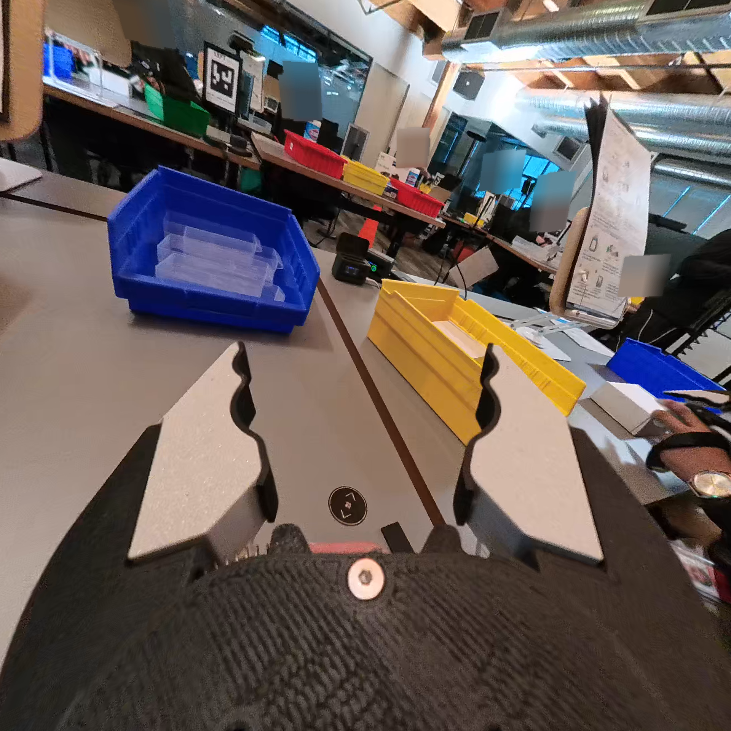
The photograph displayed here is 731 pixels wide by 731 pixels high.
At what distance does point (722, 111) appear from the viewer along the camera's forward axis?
12.032 ft

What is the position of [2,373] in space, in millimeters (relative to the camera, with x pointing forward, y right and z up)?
(242, -286, -6)

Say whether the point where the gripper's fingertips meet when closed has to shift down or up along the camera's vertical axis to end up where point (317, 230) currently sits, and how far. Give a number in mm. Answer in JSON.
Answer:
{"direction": "up", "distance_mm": 1606}

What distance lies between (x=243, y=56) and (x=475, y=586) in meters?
4.889

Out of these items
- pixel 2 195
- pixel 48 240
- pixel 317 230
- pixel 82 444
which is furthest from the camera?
pixel 317 230

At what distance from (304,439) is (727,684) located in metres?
0.282

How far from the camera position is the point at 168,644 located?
4.3cm

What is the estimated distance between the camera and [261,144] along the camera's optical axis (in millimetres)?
1688

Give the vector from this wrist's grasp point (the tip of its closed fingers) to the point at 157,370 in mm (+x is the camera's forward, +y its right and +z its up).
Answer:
(148, -204, -19)

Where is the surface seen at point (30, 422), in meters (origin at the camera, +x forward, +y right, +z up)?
(0.221, -0.242, -0.041)

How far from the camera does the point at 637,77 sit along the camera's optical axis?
14.211 feet

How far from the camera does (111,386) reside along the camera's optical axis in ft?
0.878

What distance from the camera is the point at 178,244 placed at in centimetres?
44.9

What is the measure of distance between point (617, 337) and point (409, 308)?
4.453 meters

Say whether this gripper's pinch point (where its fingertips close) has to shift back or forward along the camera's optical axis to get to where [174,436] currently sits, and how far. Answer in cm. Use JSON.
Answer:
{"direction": "back", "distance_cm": 7.3}

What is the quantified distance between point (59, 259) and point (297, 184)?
1608 millimetres

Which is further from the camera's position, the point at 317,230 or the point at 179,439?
the point at 317,230

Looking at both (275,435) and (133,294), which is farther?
(133,294)

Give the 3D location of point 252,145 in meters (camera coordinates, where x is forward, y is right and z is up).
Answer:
(1.977, -0.728, 1.418)

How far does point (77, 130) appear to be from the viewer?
1.322 metres

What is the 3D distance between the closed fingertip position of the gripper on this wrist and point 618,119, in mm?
946

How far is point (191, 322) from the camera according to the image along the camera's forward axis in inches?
14.79

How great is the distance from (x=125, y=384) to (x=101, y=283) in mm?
184

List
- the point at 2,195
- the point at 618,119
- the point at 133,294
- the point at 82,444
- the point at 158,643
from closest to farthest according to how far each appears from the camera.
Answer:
1. the point at 158,643
2. the point at 82,444
3. the point at 133,294
4. the point at 2,195
5. the point at 618,119

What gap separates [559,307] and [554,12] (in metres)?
4.760

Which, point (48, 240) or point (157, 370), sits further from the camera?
point (48, 240)

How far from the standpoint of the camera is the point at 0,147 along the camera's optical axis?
179.3cm
